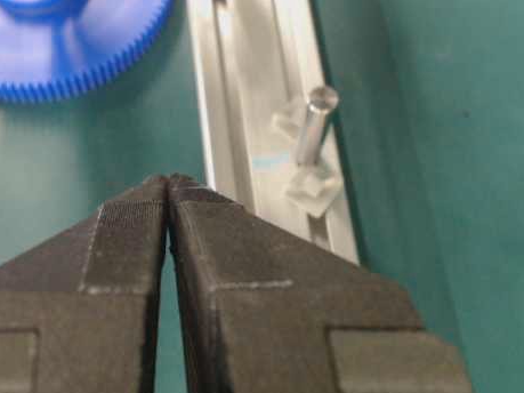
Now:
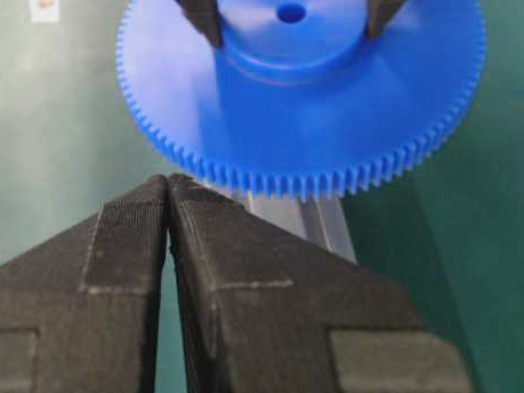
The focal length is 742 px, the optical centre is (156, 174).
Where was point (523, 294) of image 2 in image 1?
out of view
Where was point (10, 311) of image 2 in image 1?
on the gripper
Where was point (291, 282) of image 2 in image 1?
on the gripper
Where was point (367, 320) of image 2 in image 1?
on the gripper
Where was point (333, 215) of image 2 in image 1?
hidden
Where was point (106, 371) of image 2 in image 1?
on the gripper
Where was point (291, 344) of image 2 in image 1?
on the gripper
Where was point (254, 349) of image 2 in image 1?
on the gripper
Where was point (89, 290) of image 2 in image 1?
on the gripper
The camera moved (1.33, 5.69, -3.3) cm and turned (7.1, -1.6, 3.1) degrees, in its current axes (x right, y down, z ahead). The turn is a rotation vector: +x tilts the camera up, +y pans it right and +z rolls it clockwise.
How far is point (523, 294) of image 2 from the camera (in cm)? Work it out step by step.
In image 1: out of view, so can't triangulate
Estimated depth ≈ 33.1 cm
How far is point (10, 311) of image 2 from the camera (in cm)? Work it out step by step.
In image 1: it moves with the camera, so can't triangulate
Estimated depth ≈ 8.9 cm
